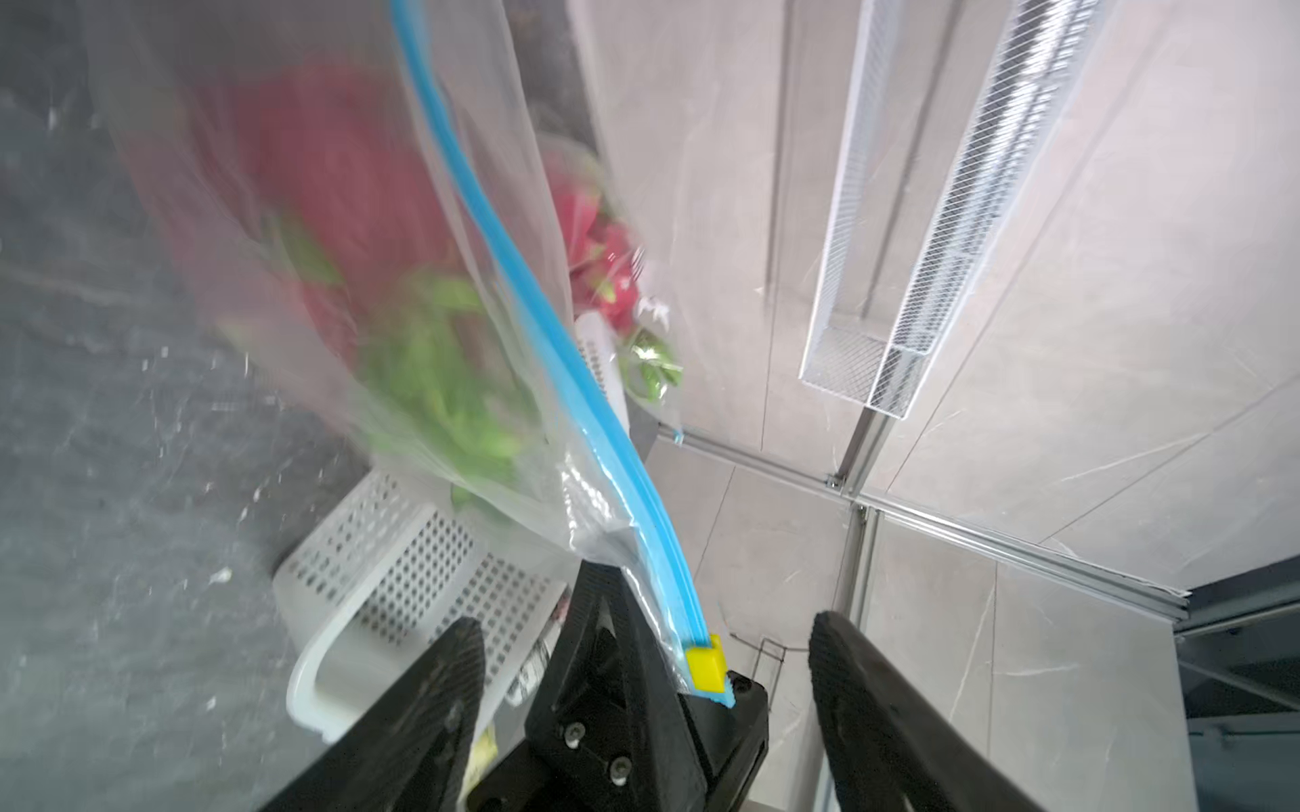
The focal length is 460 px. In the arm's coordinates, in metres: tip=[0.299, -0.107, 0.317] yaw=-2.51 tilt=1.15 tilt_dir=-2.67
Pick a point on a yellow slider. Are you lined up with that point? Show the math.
Yellow slider: at (704, 665)
Where the gripper would land if lowered straight down: (15, 334)
Gap right in the image ~ 0.022 m
Gap up in the image ~ -0.043 m
Image right, in the arm's axes = (cos(yaw), sin(yaw)) = (cos(-2.51), sin(-2.51)) = (-0.807, -0.590)
Image up, in the arm's axes = (-sin(yaw), cos(yaw)) = (0.590, -0.807)
Move = gap right * image right + gap up * image up = 0.022 * (-0.807, -0.590) + (-0.043) * (0.590, -0.807) = (-0.043, 0.022) m
Goal = tip + move = (0.299, -0.107) + (-0.043, 0.022) = (0.256, -0.085) m
Distance to move = sqrt((-0.043)**2 + 0.022**2) = 0.048 m
Lined up (within 0.02 m)? 0.048 >= 0.02, so no
